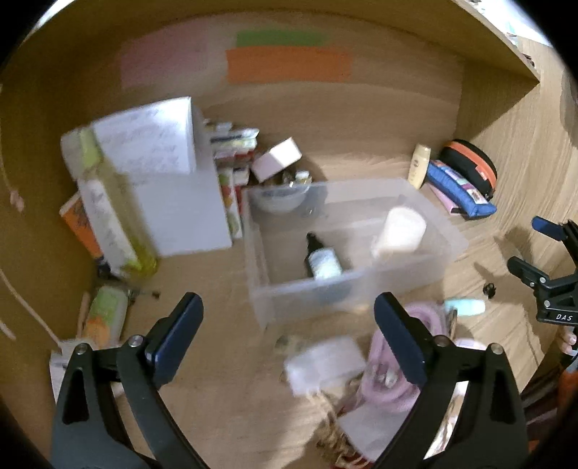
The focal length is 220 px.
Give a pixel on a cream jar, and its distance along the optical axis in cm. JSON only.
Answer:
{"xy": [401, 227], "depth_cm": 23.6}

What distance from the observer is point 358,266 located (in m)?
0.28

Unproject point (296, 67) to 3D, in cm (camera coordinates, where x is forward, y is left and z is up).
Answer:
(28.2, -1.2, 26.5)

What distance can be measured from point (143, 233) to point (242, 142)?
185 mm

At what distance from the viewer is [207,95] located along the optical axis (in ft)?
0.92

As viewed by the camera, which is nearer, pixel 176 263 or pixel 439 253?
pixel 439 253

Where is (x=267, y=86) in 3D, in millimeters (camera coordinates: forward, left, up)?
(295, 34, 232)

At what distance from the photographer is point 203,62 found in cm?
24.3

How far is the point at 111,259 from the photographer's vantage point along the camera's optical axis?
0.835ft

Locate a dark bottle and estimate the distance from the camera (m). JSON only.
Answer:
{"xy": [321, 257], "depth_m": 0.239}

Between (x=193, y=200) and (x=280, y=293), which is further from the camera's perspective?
(x=193, y=200)

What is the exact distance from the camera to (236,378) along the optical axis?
17.6cm

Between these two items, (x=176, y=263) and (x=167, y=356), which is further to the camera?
(x=176, y=263)

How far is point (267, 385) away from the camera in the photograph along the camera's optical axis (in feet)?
0.57

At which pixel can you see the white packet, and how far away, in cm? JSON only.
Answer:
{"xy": [323, 363], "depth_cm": 13.8}

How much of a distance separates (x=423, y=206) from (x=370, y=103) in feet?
0.71

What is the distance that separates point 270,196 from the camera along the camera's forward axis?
29.5 cm

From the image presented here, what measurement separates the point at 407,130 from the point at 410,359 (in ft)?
1.55

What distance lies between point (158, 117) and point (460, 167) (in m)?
0.53

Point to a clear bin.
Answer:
[415, 274]

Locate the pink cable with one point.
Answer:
(388, 382)

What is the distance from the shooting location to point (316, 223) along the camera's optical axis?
13.54 inches
